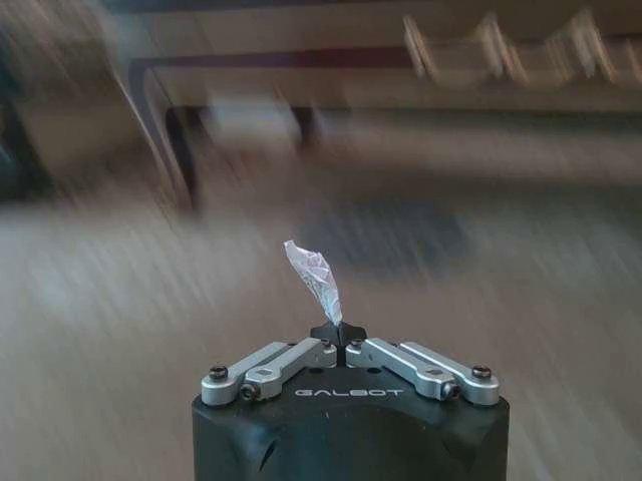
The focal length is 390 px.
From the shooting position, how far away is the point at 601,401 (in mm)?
512

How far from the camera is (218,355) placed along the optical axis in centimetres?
62.9

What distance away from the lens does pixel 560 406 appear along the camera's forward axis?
1.672 feet

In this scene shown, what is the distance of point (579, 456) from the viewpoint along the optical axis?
456mm

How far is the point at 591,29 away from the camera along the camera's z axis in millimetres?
449

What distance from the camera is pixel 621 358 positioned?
57.0 cm

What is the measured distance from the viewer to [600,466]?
445 millimetres

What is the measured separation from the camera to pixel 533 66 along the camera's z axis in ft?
1.600

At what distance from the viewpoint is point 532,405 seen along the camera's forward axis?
515 millimetres

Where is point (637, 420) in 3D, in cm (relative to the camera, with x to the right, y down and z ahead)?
(40.7, 22.4, 49.1)
